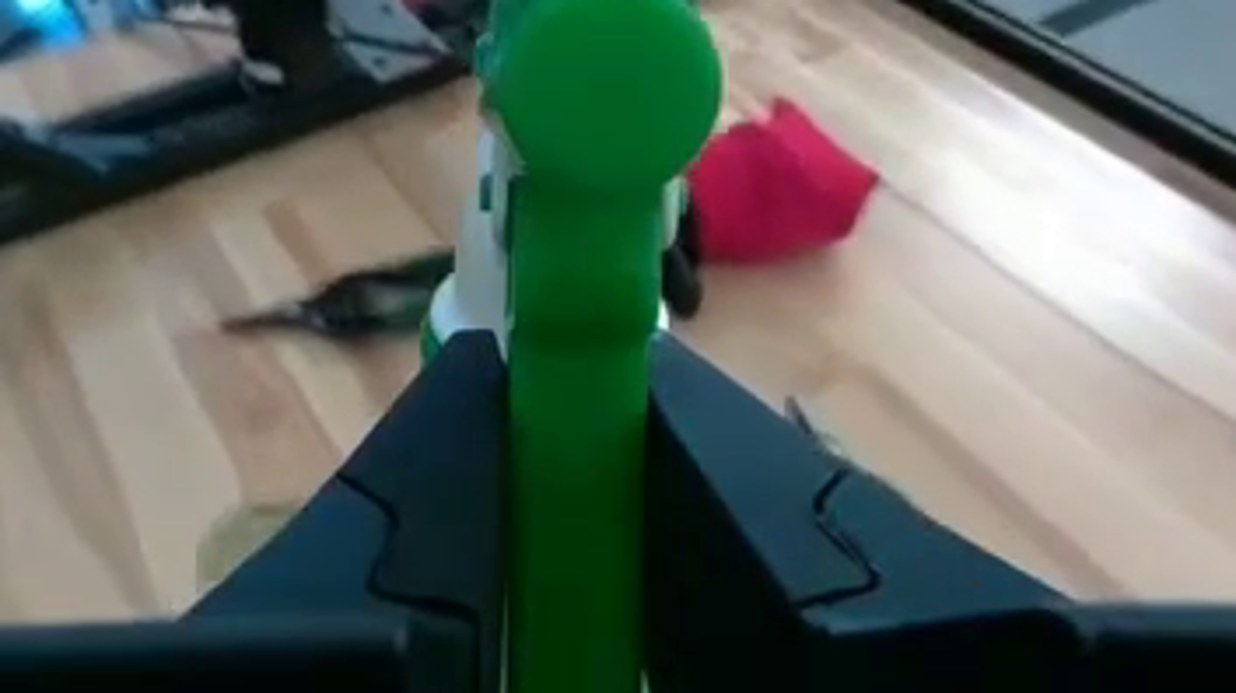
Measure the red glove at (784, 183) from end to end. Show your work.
Physical size ≈ 8.1 cm
Edges: (697, 233), (844, 150)
Apparent size = √((844 - 697)² + (233 - 150)²) = 169 px
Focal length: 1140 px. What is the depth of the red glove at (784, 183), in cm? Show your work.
Depth = focal length · physical size / apparent size = 1140 · 8.1 / 169 = 54.6 cm
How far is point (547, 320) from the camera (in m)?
0.083
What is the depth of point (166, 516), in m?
0.464
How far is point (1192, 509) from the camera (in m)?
0.431
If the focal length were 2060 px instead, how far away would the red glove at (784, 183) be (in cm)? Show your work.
Depth = focal length · physical size / apparent size = 2060 · 8.1 / 169 = 98.7 cm
